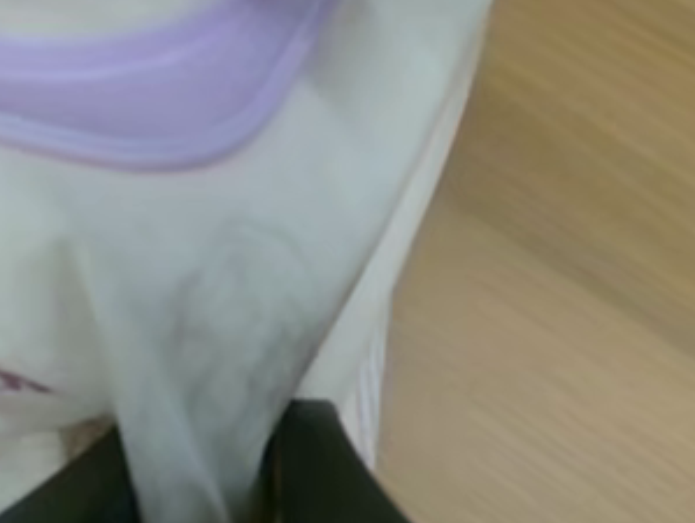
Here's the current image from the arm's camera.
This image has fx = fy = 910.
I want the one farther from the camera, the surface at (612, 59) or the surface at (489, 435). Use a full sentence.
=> For the surface at (612, 59) versus the surface at (489, 435), the deeper object is the surface at (612, 59).
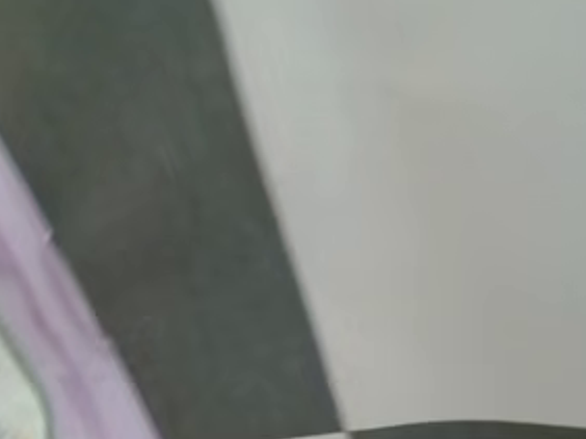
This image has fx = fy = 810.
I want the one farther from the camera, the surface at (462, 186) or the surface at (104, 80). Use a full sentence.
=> For the surface at (462, 186) versus the surface at (104, 80), the deeper object is the surface at (104, 80).
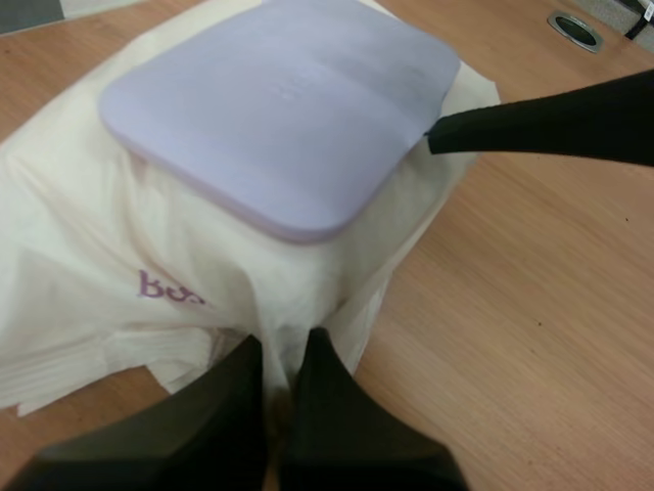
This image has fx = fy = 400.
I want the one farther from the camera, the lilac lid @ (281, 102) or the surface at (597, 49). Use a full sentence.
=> For the lilac lid @ (281, 102) versus the surface at (597, 49), the deeper object is the surface at (597, 49).
